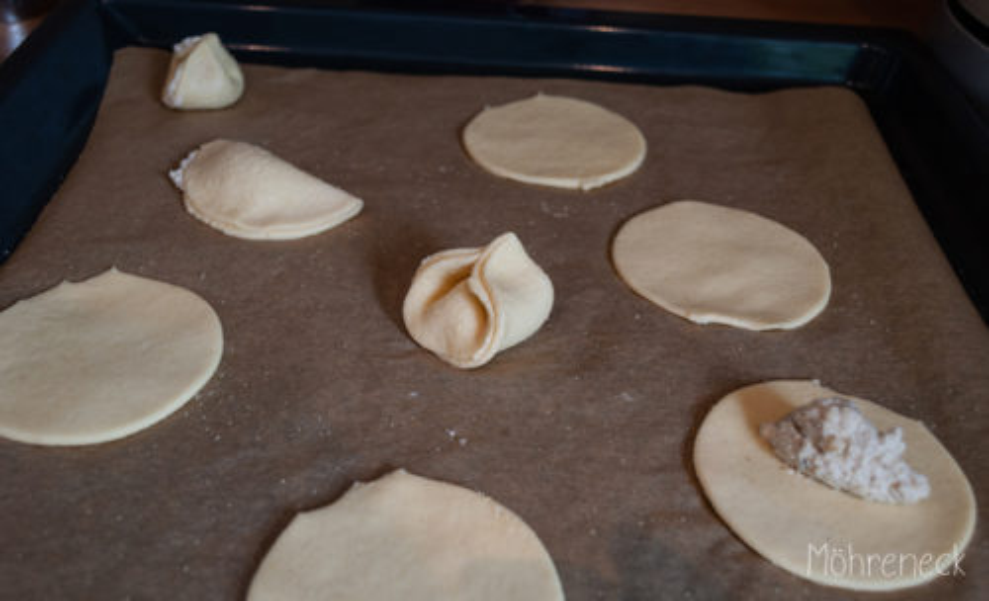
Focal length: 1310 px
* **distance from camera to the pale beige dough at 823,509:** 44 centimeters
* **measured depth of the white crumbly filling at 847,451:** 43 centimeters
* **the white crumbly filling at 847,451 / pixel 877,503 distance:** 2 centimeters
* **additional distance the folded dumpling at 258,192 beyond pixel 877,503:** 9 centimeters
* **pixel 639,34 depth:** 61 centimeters
